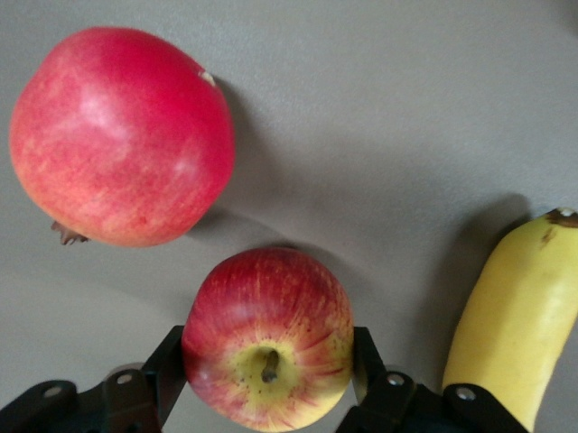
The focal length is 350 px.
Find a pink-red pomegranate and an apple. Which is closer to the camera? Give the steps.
Pink-red pomegranate: at (123, 146), depth ≈ 10.4 cm
Apple: at (267, 333), depth ≈ 12.8 cm
Depths: 10.4 < 12.8
Answer: pink-red pomegranate
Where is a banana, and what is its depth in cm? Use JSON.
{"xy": [518, 316], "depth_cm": 14.9}
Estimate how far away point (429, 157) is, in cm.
16.9
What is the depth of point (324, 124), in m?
0.168
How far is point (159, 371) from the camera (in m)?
0.119
